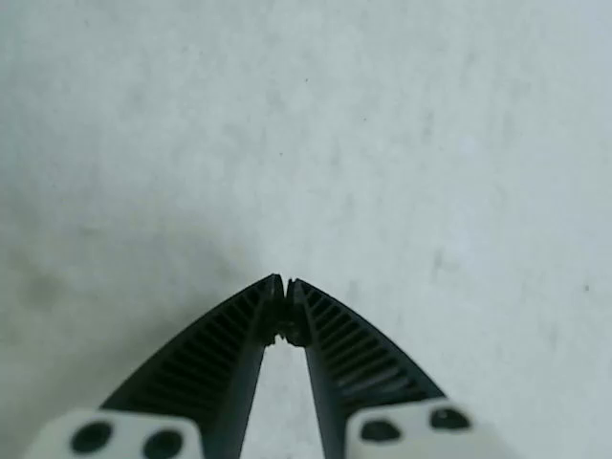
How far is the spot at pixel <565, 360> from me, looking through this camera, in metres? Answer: 0.20
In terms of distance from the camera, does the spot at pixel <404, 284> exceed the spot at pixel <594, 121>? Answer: No
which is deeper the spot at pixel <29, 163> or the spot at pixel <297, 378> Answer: spot at pixel <297, 378>
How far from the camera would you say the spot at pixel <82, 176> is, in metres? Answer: 0.13
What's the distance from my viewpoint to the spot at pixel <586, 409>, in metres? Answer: 0.20
